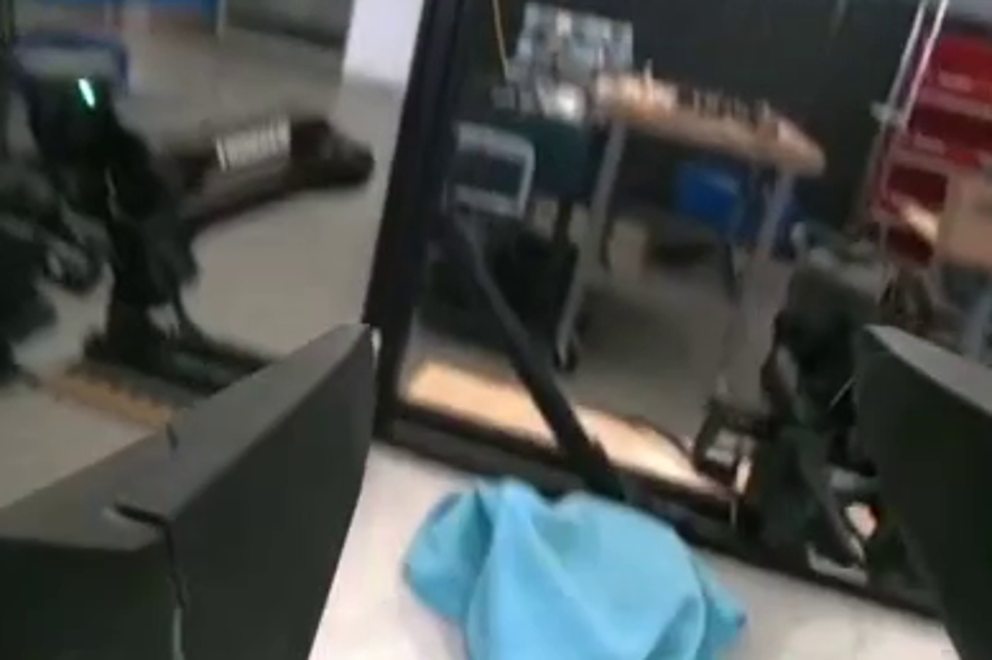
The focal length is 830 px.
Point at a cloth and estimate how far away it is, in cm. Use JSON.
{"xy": [569, 584], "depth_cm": 51.8}
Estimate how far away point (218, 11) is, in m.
3.64
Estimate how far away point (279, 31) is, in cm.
369.9
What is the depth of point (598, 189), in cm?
259.4
